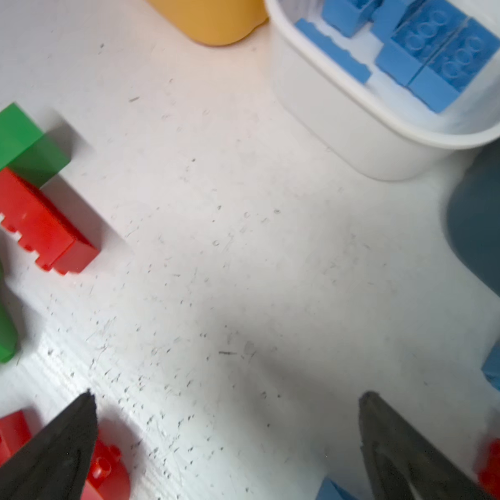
If objects in the photo were listed from top to bottom, which of the red lego at pixel (51, 236) or the blue brick at pixel (462, 58) would come later? the red lego
Suppose an object were set at the exact midpoint of the blue brick at pixel (462, 58) and the red lego at pixel (51, 236). Would it show up left of the blue brick at pixel (462, 58) in the image? yes
If a strip of tape covers one side edge of the picture far enough to hide the red lego at pixel (51, 236) but not the blue brick at pixel (462, 58), which edge is it on: left or right? left
If you read the image row by row starting at the bottom edge, which of the red lego at pixel (51, 236) or the green lego at pixel (9, 143) comes up first? the red lego
